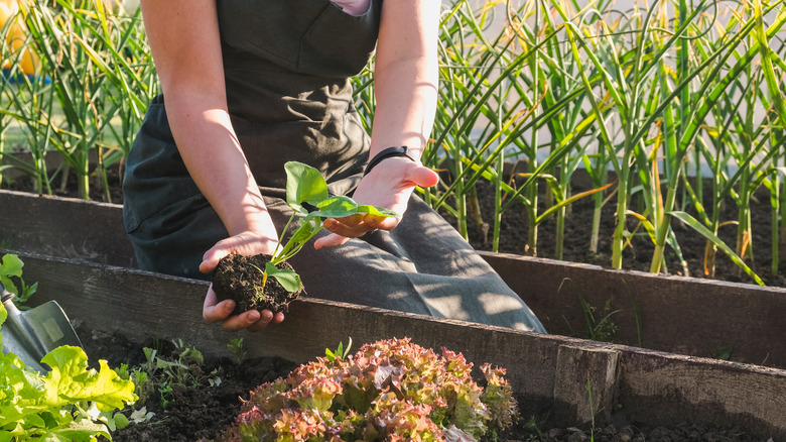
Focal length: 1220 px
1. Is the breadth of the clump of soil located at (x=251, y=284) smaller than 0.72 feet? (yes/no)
Yes.
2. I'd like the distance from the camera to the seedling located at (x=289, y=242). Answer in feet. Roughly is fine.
About 4 feet.
